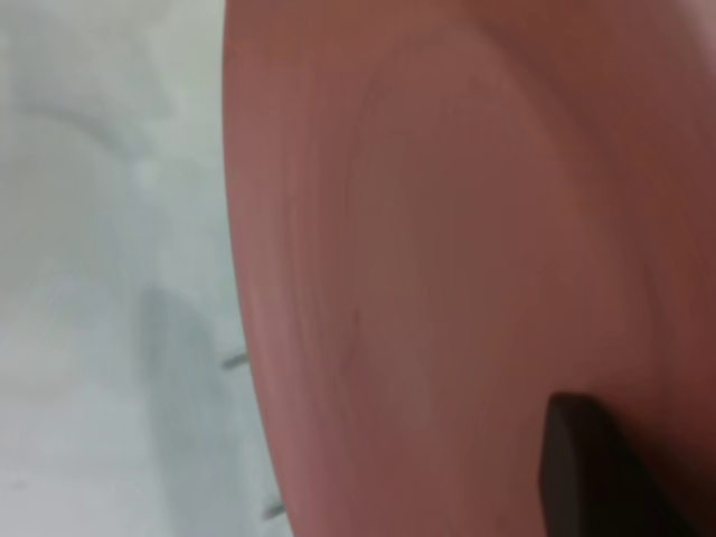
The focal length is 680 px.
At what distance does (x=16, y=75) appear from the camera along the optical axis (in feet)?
1.371

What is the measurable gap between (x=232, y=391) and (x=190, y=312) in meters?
0.053

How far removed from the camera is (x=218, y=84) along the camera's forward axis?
1.535ft

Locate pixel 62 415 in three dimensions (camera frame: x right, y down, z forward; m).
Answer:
(-0.151, 0.074, 0.358)

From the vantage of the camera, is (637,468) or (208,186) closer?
(637,468)

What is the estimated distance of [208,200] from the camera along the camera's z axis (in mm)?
434

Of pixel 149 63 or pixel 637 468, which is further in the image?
pixel 149 63

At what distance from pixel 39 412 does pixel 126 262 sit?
95mm

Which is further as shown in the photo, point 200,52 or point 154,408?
point 200,52

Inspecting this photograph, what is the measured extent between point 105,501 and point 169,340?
0.299 feet

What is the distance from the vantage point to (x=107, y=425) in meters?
0.365

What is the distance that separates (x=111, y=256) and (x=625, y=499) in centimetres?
35.7

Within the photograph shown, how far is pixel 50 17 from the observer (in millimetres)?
441

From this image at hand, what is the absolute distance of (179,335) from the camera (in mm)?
396

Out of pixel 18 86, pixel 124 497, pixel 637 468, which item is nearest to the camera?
pixel 637 468

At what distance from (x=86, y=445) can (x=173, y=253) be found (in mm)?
120

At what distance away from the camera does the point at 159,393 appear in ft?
1.248

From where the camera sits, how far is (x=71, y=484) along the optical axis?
0.348 metres

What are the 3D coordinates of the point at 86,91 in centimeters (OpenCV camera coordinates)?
(-16.6, -11.5, 43.1)

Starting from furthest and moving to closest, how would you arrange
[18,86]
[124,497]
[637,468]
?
[18,86] → [124,497] → [637,468]

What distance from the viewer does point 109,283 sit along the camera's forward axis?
15.44 inches

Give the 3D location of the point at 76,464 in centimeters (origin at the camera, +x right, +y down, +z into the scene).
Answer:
(-14.1, 9.8, 35.2)

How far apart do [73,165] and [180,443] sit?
0.178m
